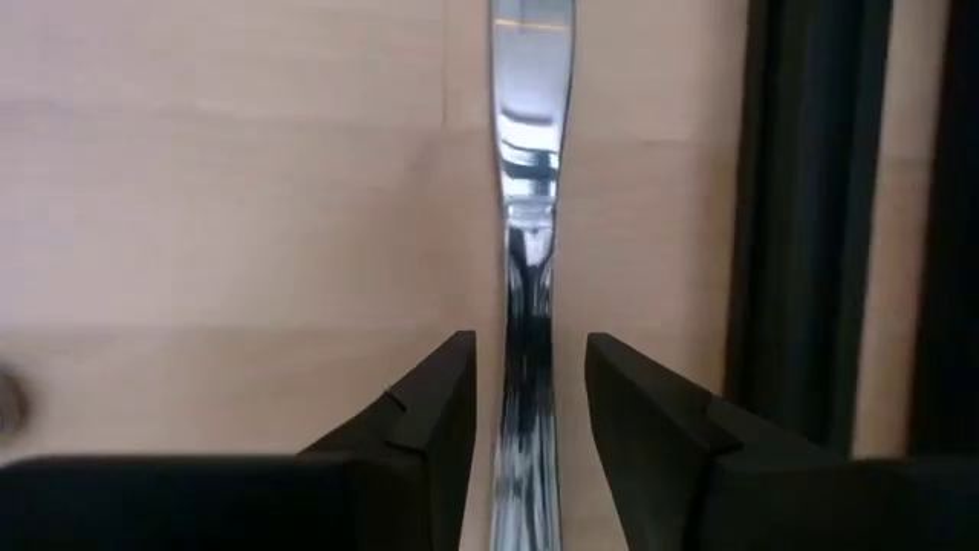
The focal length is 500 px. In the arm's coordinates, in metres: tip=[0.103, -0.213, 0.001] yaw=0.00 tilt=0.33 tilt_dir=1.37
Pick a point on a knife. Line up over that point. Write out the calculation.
Knife: at (528, 230)
Spot straight below the gripper: (526, 349)
Offset right in the image ≈ 0.000 m
Offset up in the image ≈ 0.028 m
Image right, in the arm's axes = (cos(yaw), sin(yaw)) = (cos(0.00), sin(0.00)) = (1.000, 0.000)
Image up, in the arm's axes = (-sin(yaw), cos(yaw)) = (0.000, 1.000)
Move = offset right · image right + offset up · image up = 0.000 · (1.000, 0.000) + 0.028 · (0.000, 1.000) = (0.000, 0.028) m
Target = tip + move = (0.103, -0.213) + (0.000, 0.028) = (0.103, -0.185) m
Length of the move = √(0.000² + 0.028²) = 0.028 m
Lined up before moving (within 0.02 m)? 0.028 ≥ 0.02, so no
